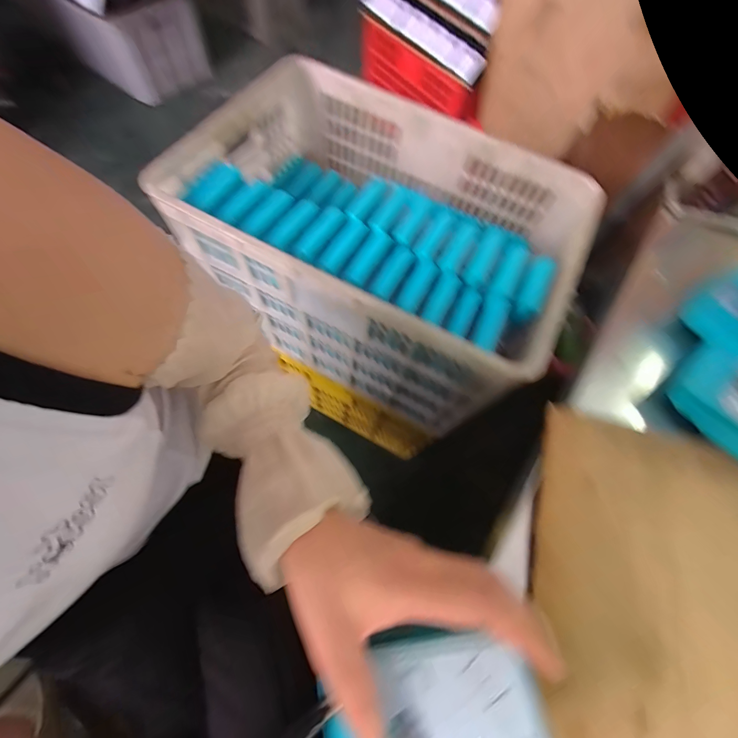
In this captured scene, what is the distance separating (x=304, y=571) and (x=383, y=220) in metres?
0.473

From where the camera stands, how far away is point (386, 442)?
1.042 m

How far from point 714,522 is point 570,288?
0.299m

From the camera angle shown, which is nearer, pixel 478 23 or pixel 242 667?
pixel 242 667

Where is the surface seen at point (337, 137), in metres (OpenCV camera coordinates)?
(-0.069, -0.501, 0.712)

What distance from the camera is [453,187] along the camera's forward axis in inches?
26.40

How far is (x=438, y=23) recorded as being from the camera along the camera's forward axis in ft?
4.406

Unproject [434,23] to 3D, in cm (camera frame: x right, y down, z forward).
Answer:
(26.9, -142.2, 135.8)

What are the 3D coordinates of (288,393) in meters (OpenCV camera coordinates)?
(-0.068, 0.021, 0.279)

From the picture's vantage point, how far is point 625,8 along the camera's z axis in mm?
806

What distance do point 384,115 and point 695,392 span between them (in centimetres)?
65.0

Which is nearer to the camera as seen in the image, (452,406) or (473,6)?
(452,406)

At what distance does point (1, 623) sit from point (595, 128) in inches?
55.85

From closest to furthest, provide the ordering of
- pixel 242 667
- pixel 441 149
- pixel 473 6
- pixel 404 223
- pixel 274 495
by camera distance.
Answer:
pixel 274 495, pixel 242 667, pixel 404 223, pixel 441 149, pixel 473 6

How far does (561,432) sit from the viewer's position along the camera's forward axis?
12.28 inches

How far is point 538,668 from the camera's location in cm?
24.7

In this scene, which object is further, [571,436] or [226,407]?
[571,436]

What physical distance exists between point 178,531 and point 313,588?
0.248 meters

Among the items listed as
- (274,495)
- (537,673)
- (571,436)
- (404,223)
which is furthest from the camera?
(404,223)

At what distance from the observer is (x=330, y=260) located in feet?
1.532

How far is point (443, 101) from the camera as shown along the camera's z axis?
128.1 centimetres

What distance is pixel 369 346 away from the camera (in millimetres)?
538

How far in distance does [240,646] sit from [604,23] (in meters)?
1.487
